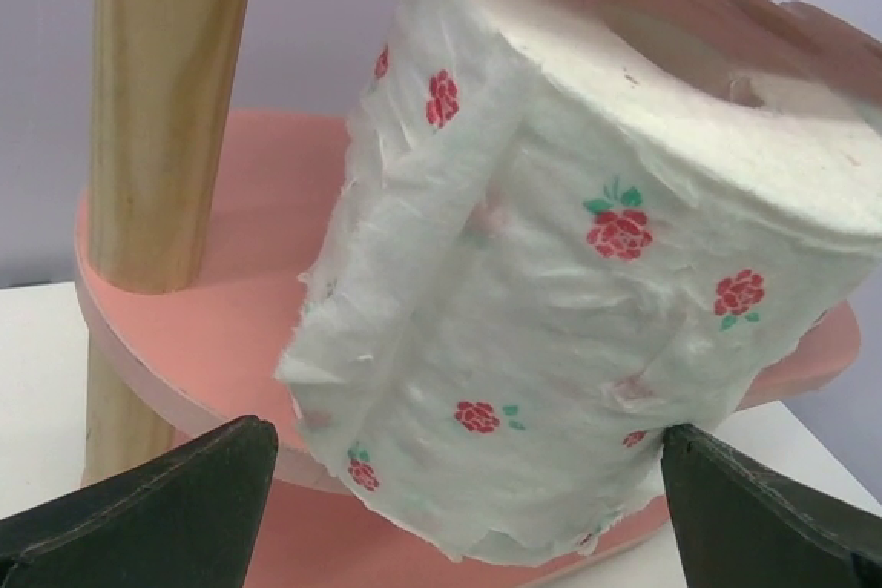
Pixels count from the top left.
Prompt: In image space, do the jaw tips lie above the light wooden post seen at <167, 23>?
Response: Nope.

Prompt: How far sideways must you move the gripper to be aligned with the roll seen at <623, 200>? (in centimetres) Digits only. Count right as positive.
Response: 2.5

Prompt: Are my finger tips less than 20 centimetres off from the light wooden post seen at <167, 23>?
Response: Yep.

